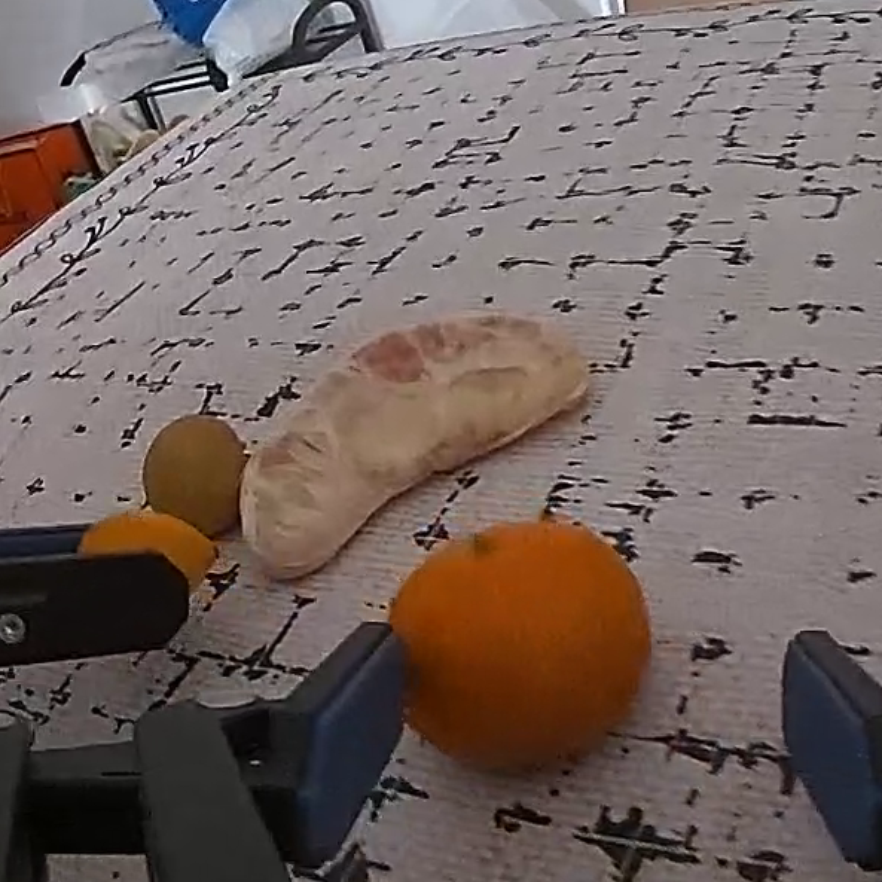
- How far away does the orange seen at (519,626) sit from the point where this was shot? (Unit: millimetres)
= 147
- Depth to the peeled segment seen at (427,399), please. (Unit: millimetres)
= 252
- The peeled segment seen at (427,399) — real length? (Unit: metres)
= 0.084
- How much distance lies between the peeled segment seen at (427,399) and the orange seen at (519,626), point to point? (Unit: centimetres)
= 11.2
